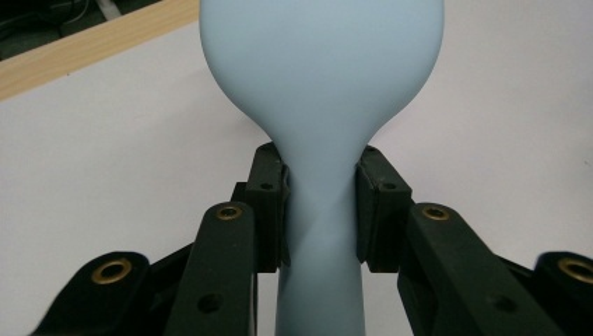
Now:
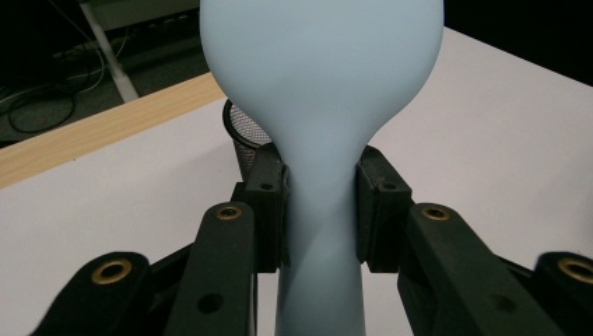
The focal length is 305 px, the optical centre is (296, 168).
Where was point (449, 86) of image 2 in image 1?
out of view
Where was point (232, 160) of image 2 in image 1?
hidden
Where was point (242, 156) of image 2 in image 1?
hidden
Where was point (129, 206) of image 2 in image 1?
[128, 121]
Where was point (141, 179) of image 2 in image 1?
[138, 95]
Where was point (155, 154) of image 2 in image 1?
[151, 69]
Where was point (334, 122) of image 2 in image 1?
moved
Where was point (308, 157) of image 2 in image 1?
moved
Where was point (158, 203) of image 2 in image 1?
[157, 118]
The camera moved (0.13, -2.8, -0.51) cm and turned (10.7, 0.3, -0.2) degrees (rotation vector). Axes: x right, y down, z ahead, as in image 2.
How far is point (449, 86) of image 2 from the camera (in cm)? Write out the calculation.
In image 1: out of view, so can't triangulate
Depth by eye ≈ 41.9 cm
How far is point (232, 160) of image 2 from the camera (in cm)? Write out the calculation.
In image 1: hidden, so can't triangulate
Depth by eye ≈ 32.9 cm
